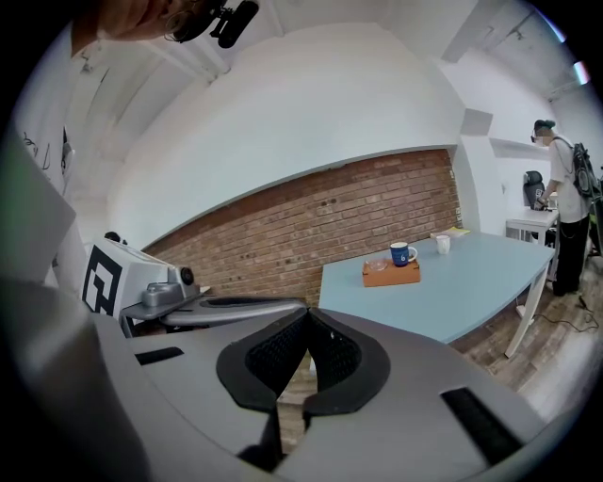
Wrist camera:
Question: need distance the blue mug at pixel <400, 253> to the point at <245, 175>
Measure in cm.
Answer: 103.6 centimetres

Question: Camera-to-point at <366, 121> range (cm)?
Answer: 72.4 centimetres

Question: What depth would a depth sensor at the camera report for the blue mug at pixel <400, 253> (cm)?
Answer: 51.4 centimetres

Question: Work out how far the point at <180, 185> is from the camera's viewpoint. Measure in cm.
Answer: 99.7 centimetres

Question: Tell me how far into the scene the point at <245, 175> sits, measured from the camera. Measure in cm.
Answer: 90.1 centimetres

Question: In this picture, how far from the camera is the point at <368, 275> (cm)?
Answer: 58.0 centimetres

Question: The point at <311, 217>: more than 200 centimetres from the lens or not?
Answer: no

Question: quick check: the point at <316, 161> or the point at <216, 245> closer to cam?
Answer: the point at <316, 161>

